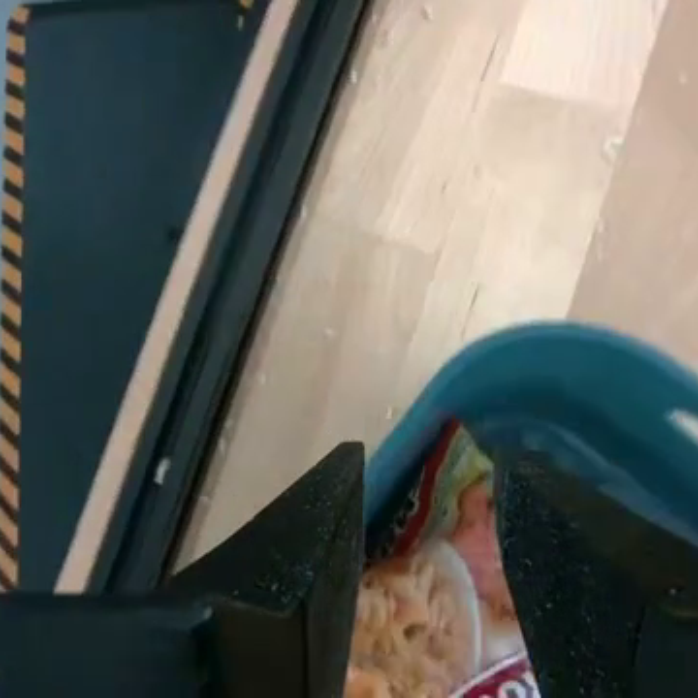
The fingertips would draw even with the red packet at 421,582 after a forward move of 0.03 m.
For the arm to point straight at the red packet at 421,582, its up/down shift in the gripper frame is 0.05 m down.
